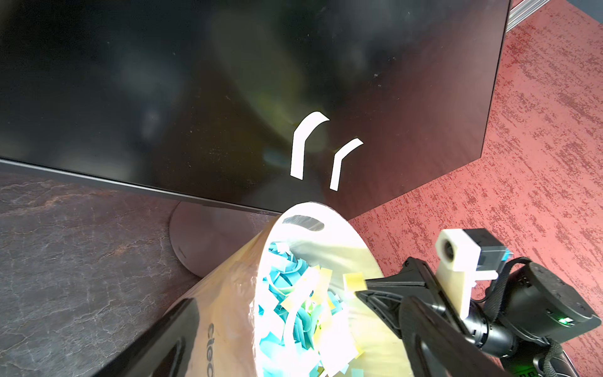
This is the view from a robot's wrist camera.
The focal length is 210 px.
what's the forward distance to the glossy black monitor from the fingertips along the gripper's pointing direction
1) 6.8 cm
2) 3.2 cm
3) 4.7 cm
4) 10.0 cm
=> 4
Gripper needs to face the glossy black monitor. What's the shift across and up/down?
1) left 9.8 cm, then up 7.3 cm
2) right 9.8 cm, then up 7.3 cm
3) right 9.8 cm, then down 7.3 cm
4) left 9.8 cm, then down 7.3 cm
=> 1
my fingertips and the narrow yellow sticky note seen at (355, 283): how far apart?
1) 8.5 cm
2) 40.8 cm
3) 18.6 cm
4) 3.9 cm
=> 3
